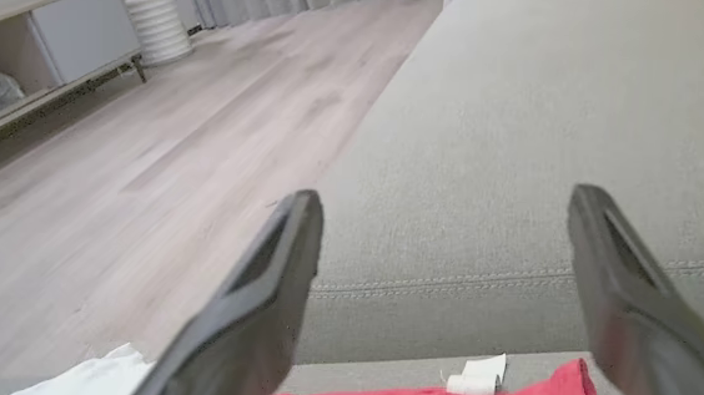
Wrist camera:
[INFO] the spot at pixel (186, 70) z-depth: 3.12 m
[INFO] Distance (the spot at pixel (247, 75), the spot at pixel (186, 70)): 0.57 m
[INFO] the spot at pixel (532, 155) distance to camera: 0.55 m
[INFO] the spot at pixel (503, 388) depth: 0.33 m
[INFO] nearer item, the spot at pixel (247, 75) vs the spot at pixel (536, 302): the spot at pixel (536, 302)
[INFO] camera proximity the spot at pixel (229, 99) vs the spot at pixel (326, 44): the spot at pixel (229, 99)
